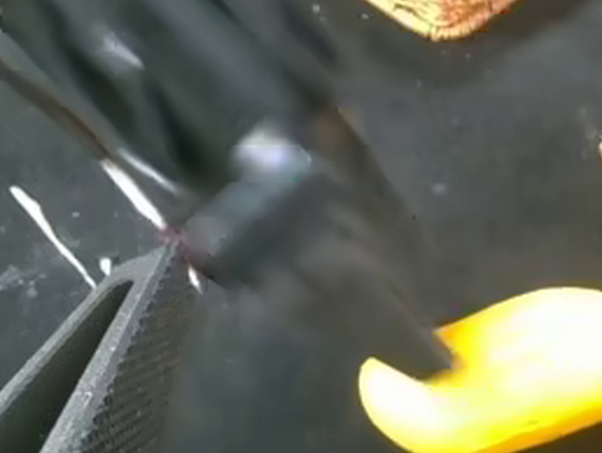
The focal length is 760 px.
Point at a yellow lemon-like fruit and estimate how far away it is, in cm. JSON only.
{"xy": [561, 351], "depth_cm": 29.2}
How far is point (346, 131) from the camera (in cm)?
23.2
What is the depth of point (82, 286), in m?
0.368
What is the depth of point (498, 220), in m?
0.374
